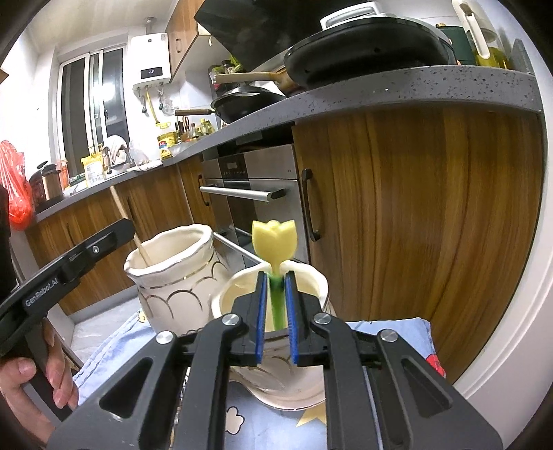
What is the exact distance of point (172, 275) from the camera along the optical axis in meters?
0.129

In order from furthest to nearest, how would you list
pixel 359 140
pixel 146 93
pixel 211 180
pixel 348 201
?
pixel 146 93
pixel 211 180
pixel 348 201
pixel 359 140

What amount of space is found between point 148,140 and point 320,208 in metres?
1.680

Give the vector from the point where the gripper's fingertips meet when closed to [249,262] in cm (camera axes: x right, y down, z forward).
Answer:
(-9.6, 10.0, 68.8)

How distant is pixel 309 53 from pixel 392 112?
14.3 cm

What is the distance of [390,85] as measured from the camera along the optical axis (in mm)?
187

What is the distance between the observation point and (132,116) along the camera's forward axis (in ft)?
4.422

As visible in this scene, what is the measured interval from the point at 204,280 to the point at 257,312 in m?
0.075

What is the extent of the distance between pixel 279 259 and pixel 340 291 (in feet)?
1.273

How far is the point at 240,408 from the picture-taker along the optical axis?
0.148 meters

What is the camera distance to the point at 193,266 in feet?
0.454

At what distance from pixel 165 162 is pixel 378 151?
122.0cm

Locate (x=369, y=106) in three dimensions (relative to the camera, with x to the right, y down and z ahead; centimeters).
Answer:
(12.9, -16.2, 23.2)

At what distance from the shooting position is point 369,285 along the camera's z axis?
376 millimetres

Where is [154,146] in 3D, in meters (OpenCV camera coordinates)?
(-0.986, -0.663, 1.467)

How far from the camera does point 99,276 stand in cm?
98.7

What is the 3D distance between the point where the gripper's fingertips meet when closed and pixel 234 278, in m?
0.044

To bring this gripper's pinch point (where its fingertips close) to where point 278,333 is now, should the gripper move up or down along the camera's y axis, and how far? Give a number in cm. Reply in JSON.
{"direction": "down", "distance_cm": 2.1}

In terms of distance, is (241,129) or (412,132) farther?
(241,129)

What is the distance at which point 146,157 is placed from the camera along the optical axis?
1431 millimetres

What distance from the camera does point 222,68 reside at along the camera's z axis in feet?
3.881

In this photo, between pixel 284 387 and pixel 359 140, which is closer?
pixel 284 387

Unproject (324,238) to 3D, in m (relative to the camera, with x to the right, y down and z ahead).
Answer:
(0.106, 0.024, 0.436)

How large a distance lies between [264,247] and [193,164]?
3.192ft

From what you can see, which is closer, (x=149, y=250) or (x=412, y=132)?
(x=149, y=250)

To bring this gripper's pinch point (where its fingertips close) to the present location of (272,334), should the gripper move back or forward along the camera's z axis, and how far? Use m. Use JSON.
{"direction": "back", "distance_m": 0.025}

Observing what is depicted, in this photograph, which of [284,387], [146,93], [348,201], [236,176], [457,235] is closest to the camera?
[284,387]
